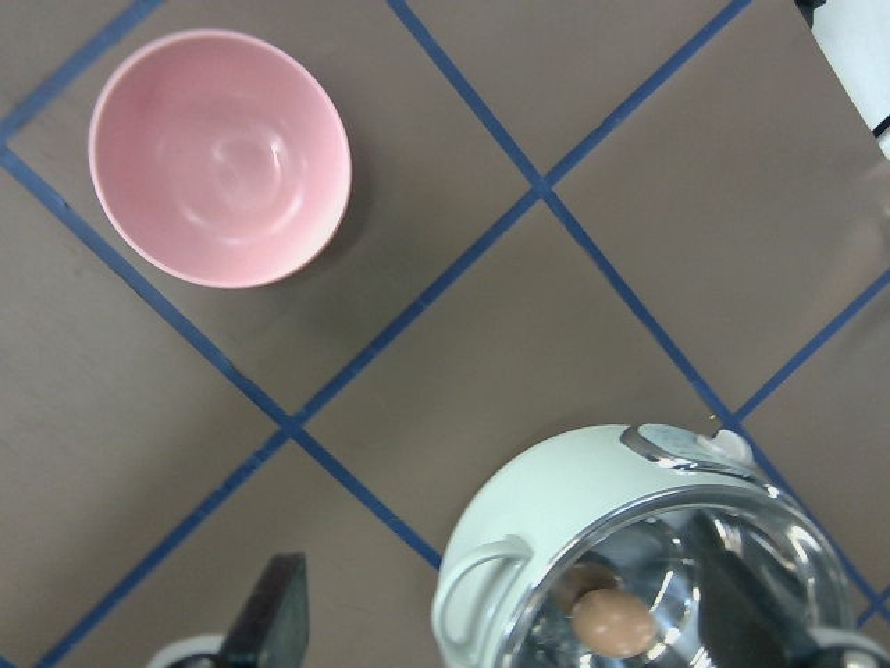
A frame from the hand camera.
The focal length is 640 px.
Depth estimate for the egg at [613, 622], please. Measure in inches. Its depth is about 17 inches.
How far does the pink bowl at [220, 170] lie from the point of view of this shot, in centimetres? Roughly 39 centimetres from the viewpoint.
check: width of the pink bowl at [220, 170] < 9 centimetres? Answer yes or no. no
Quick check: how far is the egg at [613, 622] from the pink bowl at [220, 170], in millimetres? Close to 380 millimetres.
